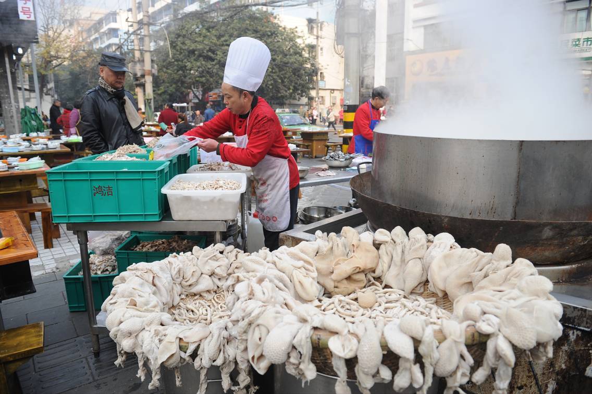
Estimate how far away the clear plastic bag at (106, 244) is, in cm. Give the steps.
Edges: (88, 237), (129, 236)
Physical span ≈ 35.9 cm
Apparent span = √((129 - 88)² + (237 - 236)²) = 41 px
Focal length ≈ 390 px
Depth = focal length × physical span / apparent span = 390 × 35.9 / 41 = 341.5 cm
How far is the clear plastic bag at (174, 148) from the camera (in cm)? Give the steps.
Edges: (153, 159), (202, 139)
Physical span ≈ 38.9 cm
Apparent span = √((202 - 153)² + (159 - 139)²) = 53 px
Depth = focal length × physical span / apparent span = 390 × 38.9 / 53 = 286.2 cm
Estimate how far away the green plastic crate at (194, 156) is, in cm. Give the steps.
Edges: (193, 147), (194, 165)
Physical span ≈ 16.7 cm
Apparent span = √((194 - 193)² + (165 - 147)²) = 18 px
Depth = focal length × physical span / apparent span = 390 × 16.7 / 18 = 361.8 cm
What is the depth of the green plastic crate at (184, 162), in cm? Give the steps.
Edges: (183, 153), (184, 173)
Physical span ≈ 16.6 cm
Apparent span = √((184 - 183)² + (173 - 153)²) = 20 px
Depth = focal length × physical span / apparent span = 390 × 16.6 / 20 = 323.7 cm
